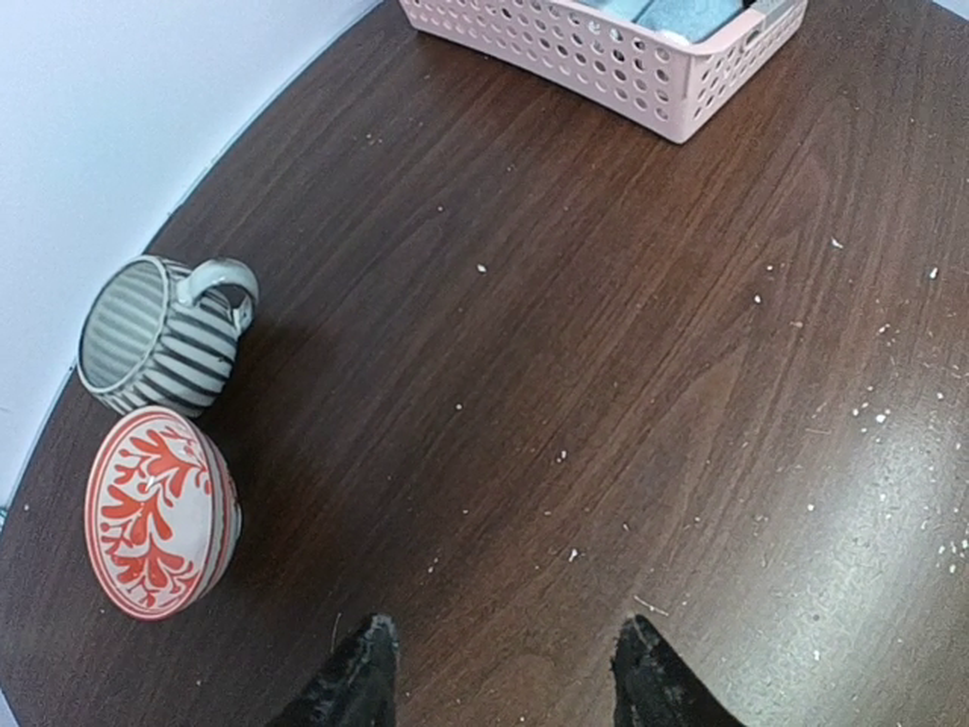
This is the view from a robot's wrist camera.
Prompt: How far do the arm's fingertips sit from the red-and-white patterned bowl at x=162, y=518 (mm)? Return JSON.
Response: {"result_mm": 268}

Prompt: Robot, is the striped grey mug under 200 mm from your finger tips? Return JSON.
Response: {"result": false}

